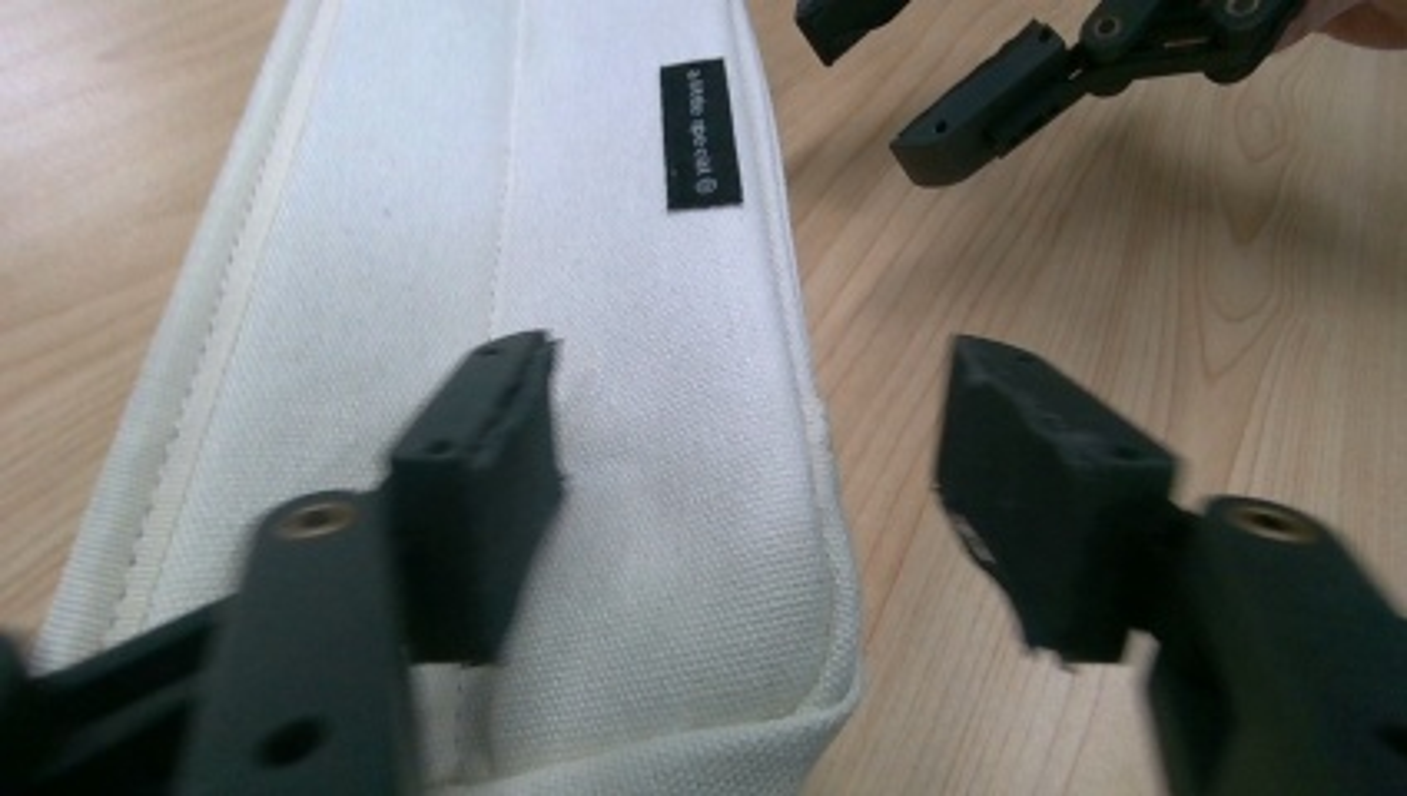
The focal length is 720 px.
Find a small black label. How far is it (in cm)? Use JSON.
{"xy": [701, 147], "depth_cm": 16.6}
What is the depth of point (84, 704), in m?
0.060
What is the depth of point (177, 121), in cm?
17.9
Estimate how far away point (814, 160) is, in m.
0.219
